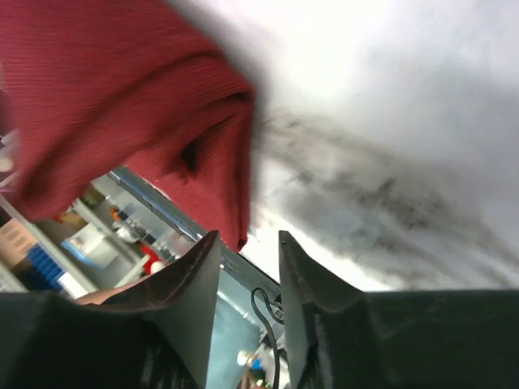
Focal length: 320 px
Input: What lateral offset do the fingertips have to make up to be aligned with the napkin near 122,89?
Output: Left: 1.2 inches
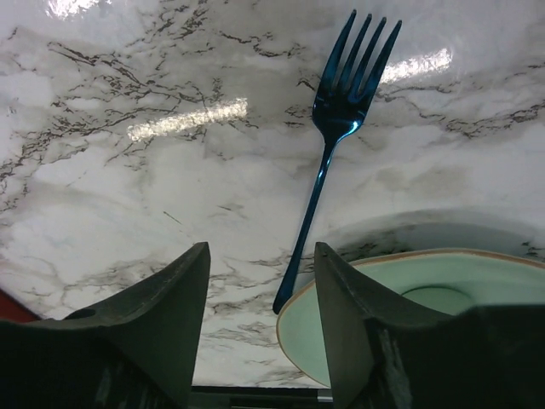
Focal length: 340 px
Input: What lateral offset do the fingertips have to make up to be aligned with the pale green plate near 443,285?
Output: Right: 4.3 inches
